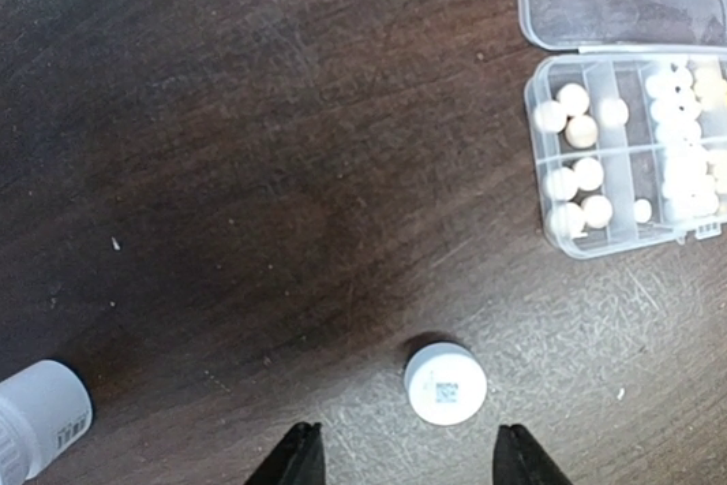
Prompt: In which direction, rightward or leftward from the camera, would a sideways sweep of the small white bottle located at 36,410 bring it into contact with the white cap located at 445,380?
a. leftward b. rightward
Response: b.

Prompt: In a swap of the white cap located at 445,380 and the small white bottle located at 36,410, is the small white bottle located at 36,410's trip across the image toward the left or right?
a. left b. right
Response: b.

